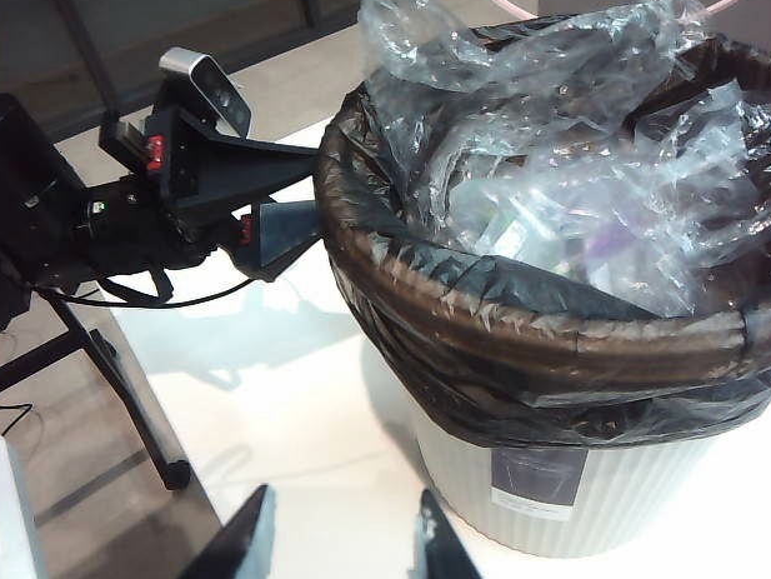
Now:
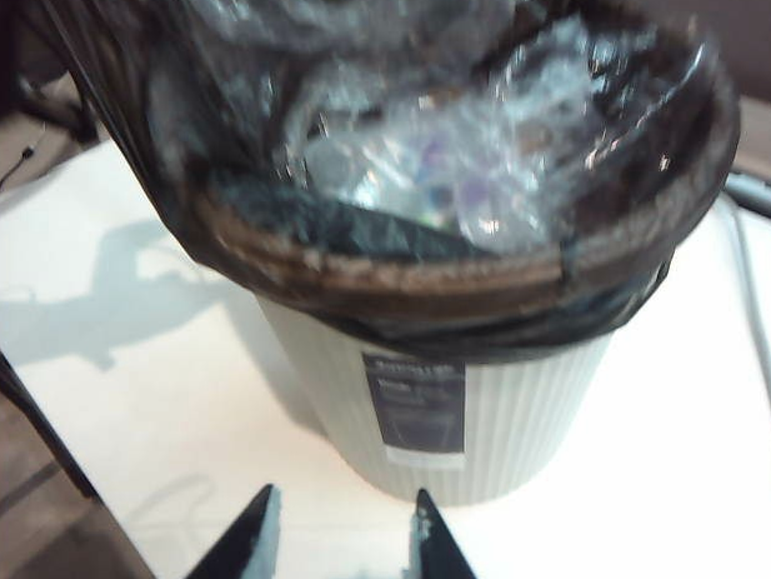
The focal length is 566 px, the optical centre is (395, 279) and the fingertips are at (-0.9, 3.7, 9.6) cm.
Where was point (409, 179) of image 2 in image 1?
[551, 229]
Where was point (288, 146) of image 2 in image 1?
[431, 186]
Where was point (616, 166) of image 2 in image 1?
[769, 237]
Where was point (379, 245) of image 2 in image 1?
[537, 300]
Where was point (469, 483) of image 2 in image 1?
[570, 535]
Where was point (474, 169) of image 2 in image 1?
[624, 226]
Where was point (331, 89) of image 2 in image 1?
[478, 133]
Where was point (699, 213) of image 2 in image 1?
out of view
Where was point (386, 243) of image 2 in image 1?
[543, 298]
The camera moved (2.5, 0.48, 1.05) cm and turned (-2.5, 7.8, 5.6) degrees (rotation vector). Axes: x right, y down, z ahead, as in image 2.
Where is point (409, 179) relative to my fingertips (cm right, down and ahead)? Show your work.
In image 1: (551, 229)
Lens distortion: small
Without the rotation = (551, 229) rotated by (2.5, -7.8, -5.6) degrees = (465, 195)
Disparity in x = 465 - 409 = 56 px
Pixels from centre = 465 - 395 = 70 px
Depth = (focal length · move right - pixels from centre · move ahead) / disparity = (566 · 2.5 - 70 · 1.05) / 56 = (1415 - 73.5) / 56 = 1341.5 / 56 = 24.0 cm
Right of the camera = (x - centre x) · depth / focal length = (409 - 395) · 24.0 / 566 = 0.6 cm
Down from the camera = (y - centre y) · depth / focal length = (179 - 279) · 24.0 / 566 = -4.2 cm
From the fingertips = (right, down, depth) - fingertips = (0.6, -4.2, 24.0) - (-0.9, 3.7, 9.6) = (1.5, -7.9, 14.4) cm
Between the fingers? no
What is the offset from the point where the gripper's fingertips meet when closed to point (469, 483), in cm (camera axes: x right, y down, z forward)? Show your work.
In image 1: (570, 535)
Lens distortion: small
Without the rotation = (570, 535) rotated by (2.5, -7.8, -5.6) degrees = (508, 484)
Disparity in x = 508 - 469 = 39 px
Pixels from centre = 508 - 395 = 113 px
Depth = (focal length · move right - pixels from centre · move ahead) / disparity = (566 · 2.5 - 113 · 1.05) / 39 = (1415 - 118.65) / 39 = 1296.35 / 39 = 33.2 cm
Right of the camera = (x - centre x) · depth / focal length = (469 - 395) · 33.2 / 566 = 4.3 cm
Down from the camera = (y - centre y) · depth / focal length = (483 - 279) · 33.2 / 566 = 12.0 cm
From the fingertips = (right, down, depth) - fingertips = (4.3, 12.0, 33.2) - (-0.9, 3.7, 9.6) = (5.2, 8.3, 23.6) cm
Between the fingers? no
